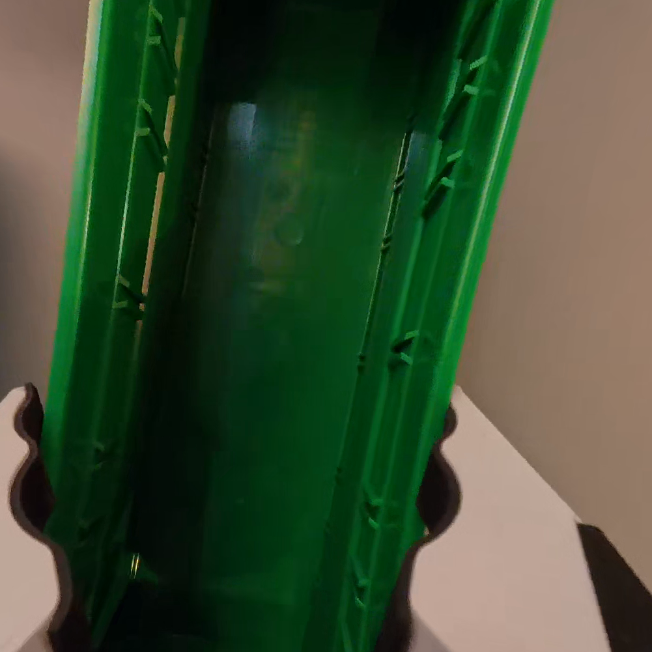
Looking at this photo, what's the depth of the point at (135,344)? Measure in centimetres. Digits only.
15.2
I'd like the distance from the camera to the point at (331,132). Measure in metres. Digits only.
0.203
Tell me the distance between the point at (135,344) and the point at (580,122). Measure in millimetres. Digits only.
236
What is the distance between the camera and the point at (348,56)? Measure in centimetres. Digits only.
20.7
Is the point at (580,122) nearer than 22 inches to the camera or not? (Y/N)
Y
